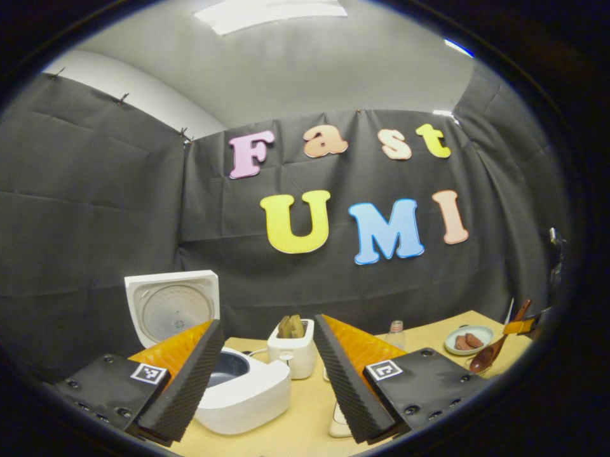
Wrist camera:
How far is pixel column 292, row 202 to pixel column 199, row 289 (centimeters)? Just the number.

68.8

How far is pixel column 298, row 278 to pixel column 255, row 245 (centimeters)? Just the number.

29.0

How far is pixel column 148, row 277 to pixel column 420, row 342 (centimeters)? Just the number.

94.0

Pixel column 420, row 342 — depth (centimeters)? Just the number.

57.8

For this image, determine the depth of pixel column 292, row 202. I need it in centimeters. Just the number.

102.1

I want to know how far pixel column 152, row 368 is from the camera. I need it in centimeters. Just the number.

5.1

